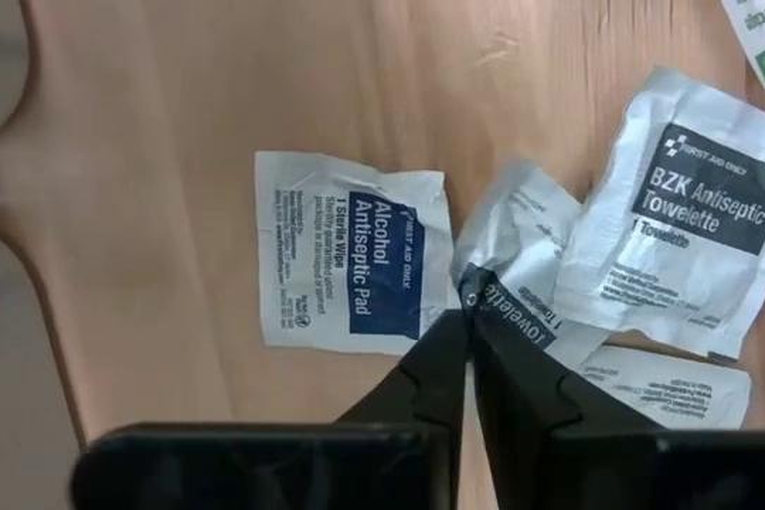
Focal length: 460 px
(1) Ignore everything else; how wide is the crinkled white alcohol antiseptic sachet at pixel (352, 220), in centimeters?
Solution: 4.7 centimeters
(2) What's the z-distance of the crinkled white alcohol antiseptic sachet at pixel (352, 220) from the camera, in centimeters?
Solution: 10.9 centimeters
